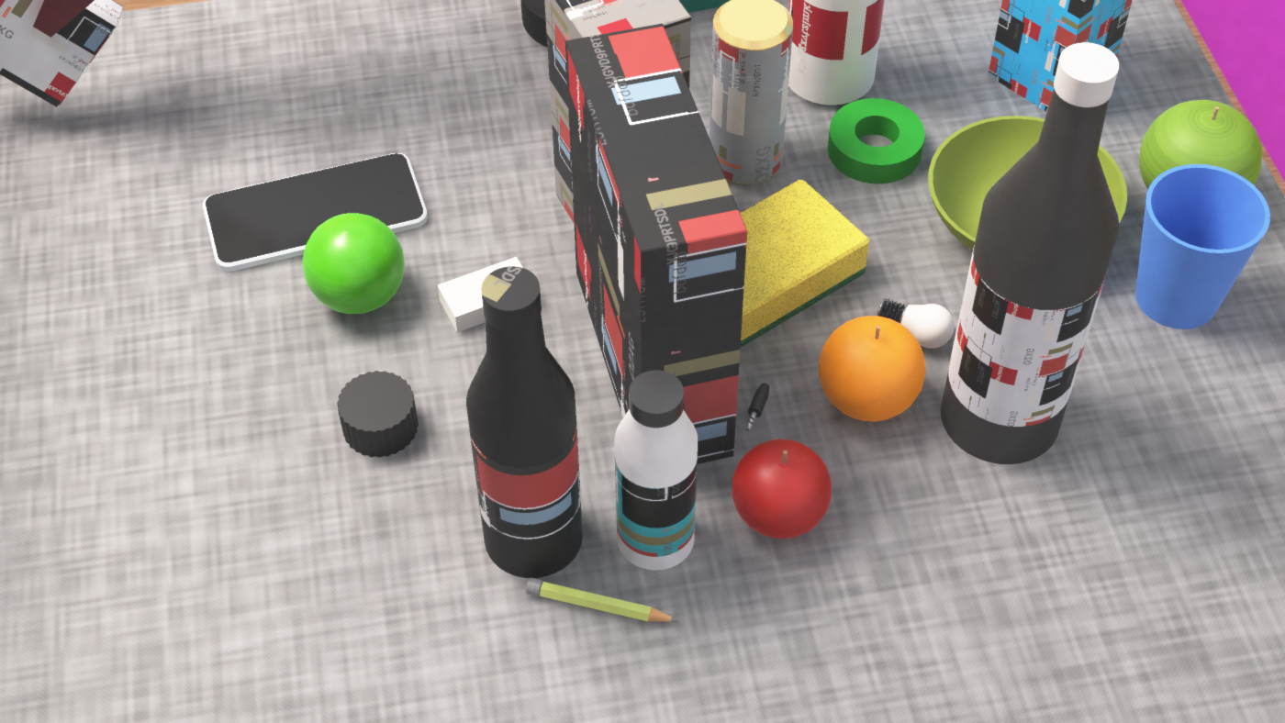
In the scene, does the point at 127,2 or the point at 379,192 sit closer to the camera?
the point at 379,192

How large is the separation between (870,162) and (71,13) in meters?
0.559

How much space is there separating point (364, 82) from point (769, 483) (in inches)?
19.42

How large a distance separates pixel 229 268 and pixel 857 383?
437 millimetres

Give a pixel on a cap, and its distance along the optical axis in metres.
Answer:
(377, 414), 1.129 metres

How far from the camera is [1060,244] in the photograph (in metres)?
0.985

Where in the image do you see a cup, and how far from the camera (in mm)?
(1201, 220), 1202 mm

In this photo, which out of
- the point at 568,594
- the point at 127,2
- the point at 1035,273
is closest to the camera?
the point at 1035,273

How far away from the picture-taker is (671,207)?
0.987m

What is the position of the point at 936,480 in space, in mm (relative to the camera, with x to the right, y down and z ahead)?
(183, 74, 1130)

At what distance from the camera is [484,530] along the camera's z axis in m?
1.080

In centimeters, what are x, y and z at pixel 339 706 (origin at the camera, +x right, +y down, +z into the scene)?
(-17.3, 19.6, 103.4)

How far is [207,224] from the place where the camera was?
125.7 centimetres

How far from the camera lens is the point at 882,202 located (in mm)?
1278

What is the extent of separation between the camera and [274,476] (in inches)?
44.61

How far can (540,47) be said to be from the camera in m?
1.380

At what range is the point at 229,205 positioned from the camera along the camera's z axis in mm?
1267

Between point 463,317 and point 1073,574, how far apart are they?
0.422m

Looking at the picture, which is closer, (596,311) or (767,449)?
(767,449)
